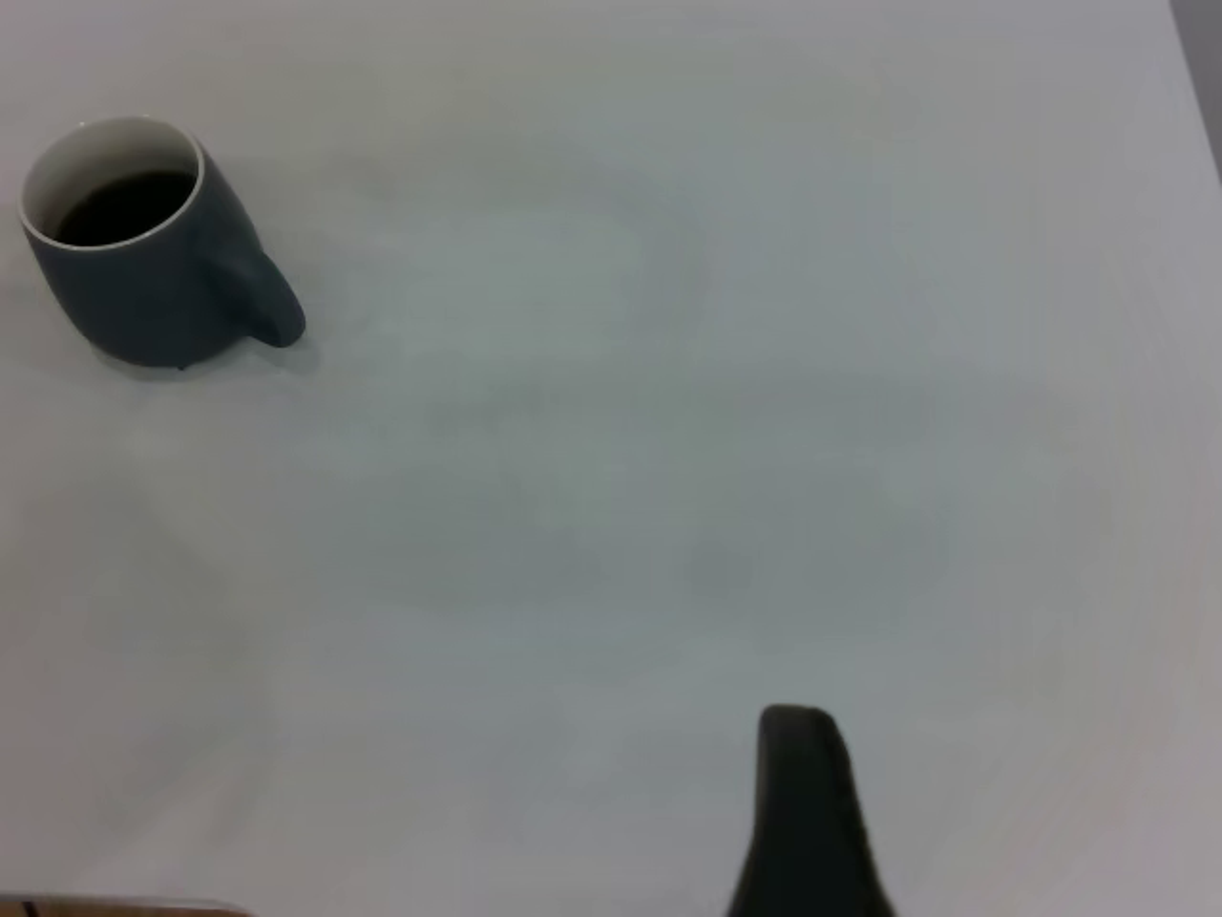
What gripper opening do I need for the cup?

about 9.4 centimeters

